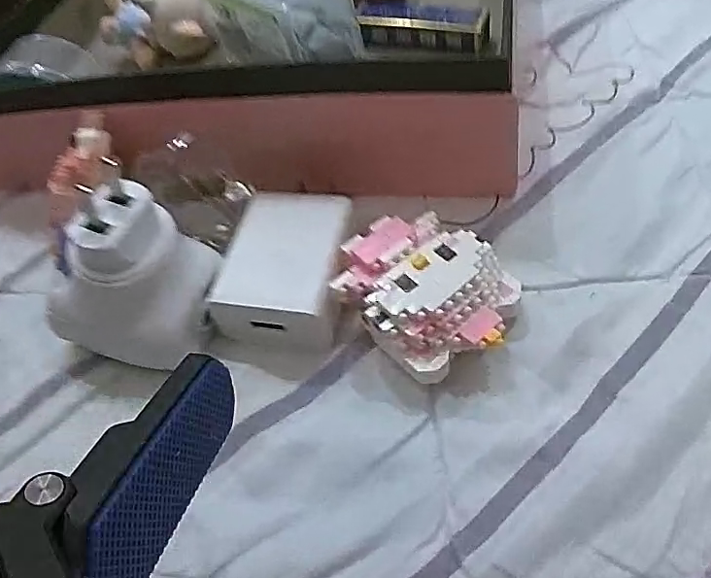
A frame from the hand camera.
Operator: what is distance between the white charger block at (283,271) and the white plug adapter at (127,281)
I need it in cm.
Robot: roughly 5.0 centimeters
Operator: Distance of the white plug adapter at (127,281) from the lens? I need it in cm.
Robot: The depth is 17.2 centimeters.
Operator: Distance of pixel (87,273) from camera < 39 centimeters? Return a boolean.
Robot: True
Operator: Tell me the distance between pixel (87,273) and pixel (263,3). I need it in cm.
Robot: It comes to 12.3 centimeters.
